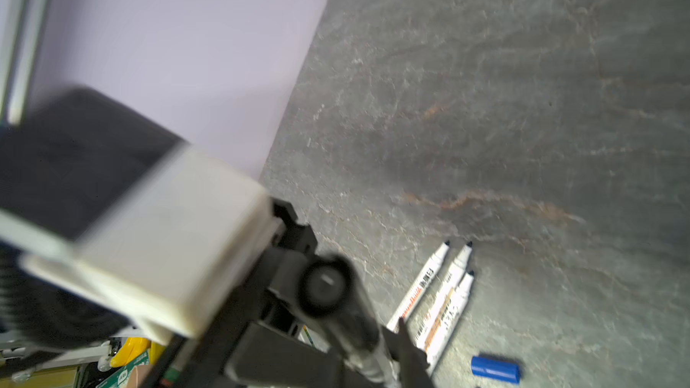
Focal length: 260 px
Which of left or right would make the claim 'the white pen @ (434, 261) isn't on the gripper's ___' a lie, judging by the camera view?
Right
Would the blue pen cap @ (498, 370) sit on the right once the photo is rotated through 180 degrees?
No
